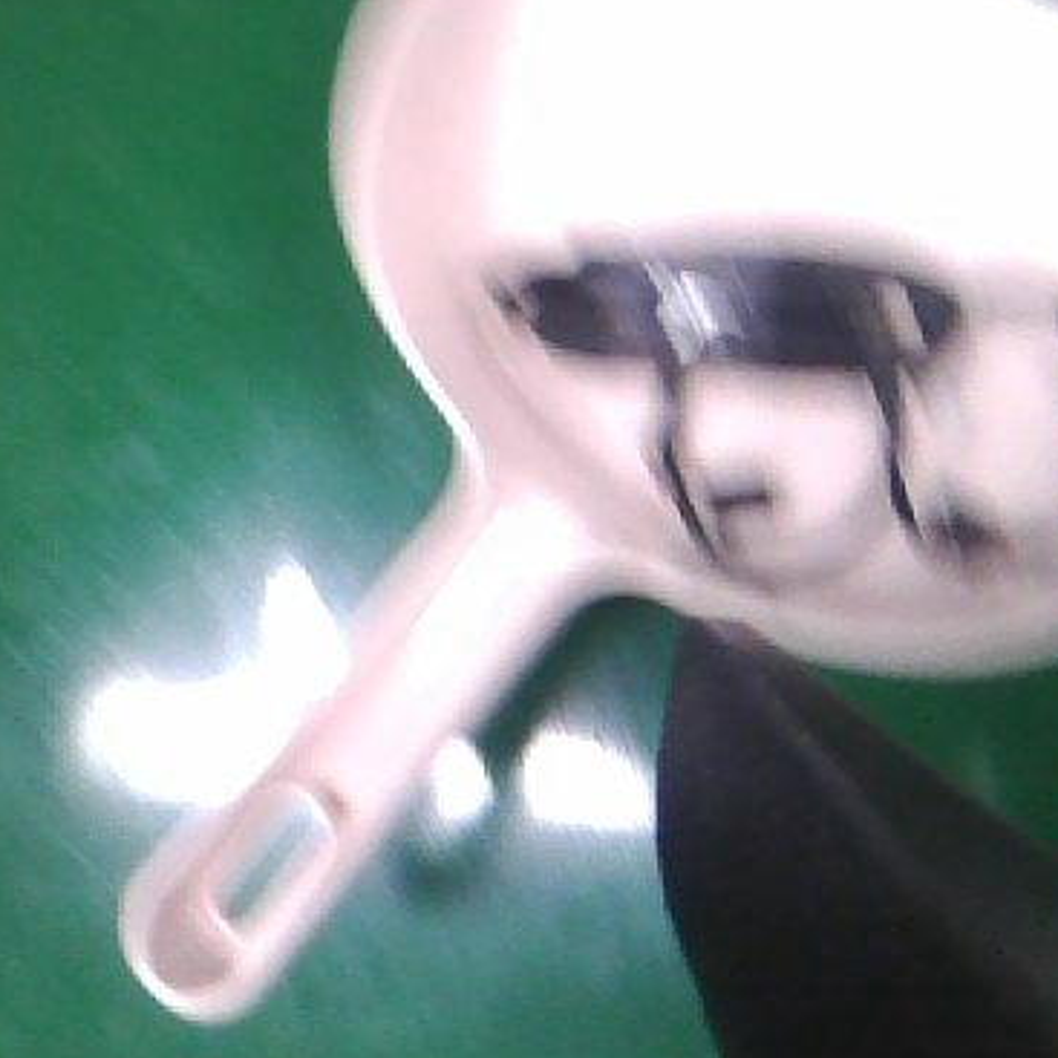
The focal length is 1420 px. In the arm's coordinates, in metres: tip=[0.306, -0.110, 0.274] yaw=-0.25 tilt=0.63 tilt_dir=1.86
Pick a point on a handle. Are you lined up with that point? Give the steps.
Handle: pixel (234, 892)
Where the gripper would land, going straight down: (655, 627)
Error right in the picture ≈ -0.076 m
Error up in the picture ≈ -0.053 m
Picture right, in the arm's axes = (cos(yaw), sin(yaw)) = (cos(-0.25), sin(-0.25)) = (0.969, -0.247)
Picture up, in the arm's axes = (-sin(yaw), cos(yaw)) = (0.247, 0.969)
Move = error right × picture right + error up × picture up = -0.076 × (0.969, -0.247) + (-0.053) × (0.247, 0.969) = (-0.087, -0.033) m
Goal = tip + move = (0.306, -0.110) + (-0.087, -0.033) = (0.219, -0.143) m
Length of the move = √((-0.087)² + (-0.033)²) = 0.093 m
Lined up (within 0.02 m)? 0.093 ≥ 0.02, so no
